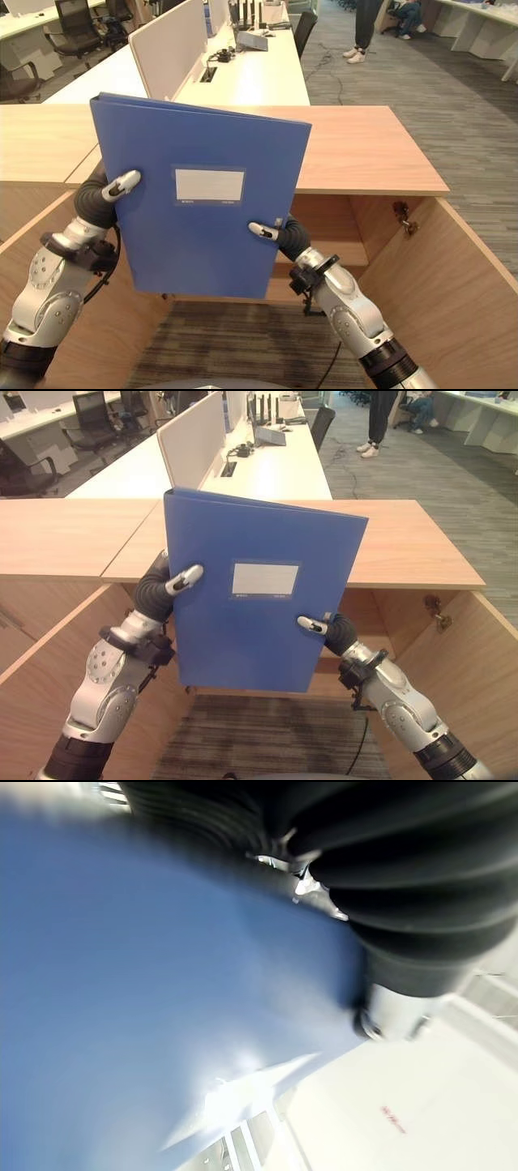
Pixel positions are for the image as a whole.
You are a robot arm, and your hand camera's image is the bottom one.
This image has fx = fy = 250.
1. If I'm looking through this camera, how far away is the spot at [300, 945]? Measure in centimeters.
Somewhere near 8.1 cm.
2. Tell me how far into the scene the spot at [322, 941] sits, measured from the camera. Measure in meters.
Maybe 0.083 m.
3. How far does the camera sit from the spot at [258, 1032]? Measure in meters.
It's roughly 0.101 m from the lens.
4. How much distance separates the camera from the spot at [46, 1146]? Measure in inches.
Approximately 3.4 in.
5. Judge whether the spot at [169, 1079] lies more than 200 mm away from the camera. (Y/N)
N
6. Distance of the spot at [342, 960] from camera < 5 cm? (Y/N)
N
